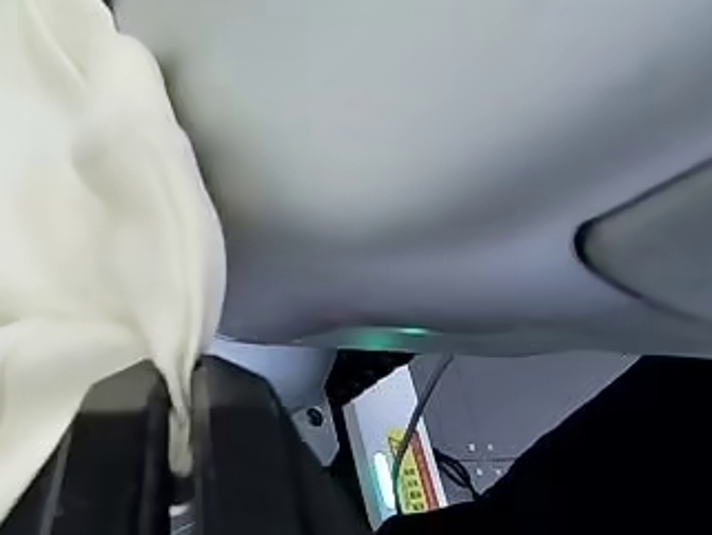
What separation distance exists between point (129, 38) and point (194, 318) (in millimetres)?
45

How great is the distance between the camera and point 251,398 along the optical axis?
0.075m

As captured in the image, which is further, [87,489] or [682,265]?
[682,265]

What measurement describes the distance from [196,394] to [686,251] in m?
0.069

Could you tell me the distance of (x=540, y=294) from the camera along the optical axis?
103 millimetres

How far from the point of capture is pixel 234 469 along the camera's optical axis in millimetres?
65

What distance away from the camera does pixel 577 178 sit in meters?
0.095

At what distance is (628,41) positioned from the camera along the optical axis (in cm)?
8.9

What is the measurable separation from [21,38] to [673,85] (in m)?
0.107

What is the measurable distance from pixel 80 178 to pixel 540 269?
69 mm

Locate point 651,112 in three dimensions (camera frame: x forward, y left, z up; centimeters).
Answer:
(9.1, -3.4, 1.8)

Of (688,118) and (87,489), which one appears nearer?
(87,489)

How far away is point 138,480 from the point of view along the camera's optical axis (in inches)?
2.46

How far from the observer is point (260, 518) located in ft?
0.197

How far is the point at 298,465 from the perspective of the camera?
0.220 feet

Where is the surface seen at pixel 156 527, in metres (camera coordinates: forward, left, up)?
(0.060, 0.019, -0.025)

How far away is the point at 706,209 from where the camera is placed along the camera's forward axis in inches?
3.81

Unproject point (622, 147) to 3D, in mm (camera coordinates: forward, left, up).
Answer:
(93, -32, 14)

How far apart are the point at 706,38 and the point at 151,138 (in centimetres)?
6.6

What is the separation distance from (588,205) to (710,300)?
28mm
